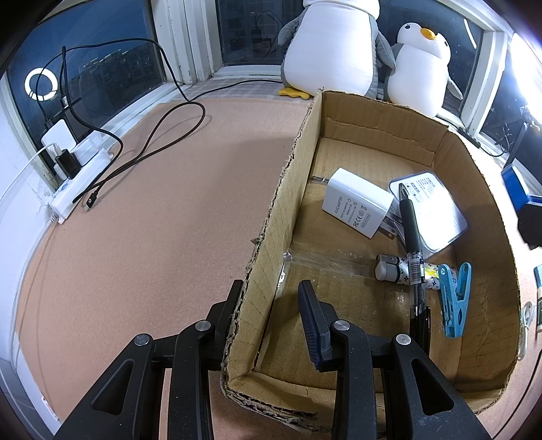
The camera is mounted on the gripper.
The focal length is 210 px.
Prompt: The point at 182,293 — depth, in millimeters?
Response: 135

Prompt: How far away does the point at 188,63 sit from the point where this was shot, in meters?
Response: 0.359

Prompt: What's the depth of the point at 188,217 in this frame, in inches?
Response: 6.8

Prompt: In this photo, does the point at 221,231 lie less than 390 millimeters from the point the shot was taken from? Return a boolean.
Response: True

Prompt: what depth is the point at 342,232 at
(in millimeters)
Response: 154

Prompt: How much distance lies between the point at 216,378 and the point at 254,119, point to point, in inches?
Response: 11.6

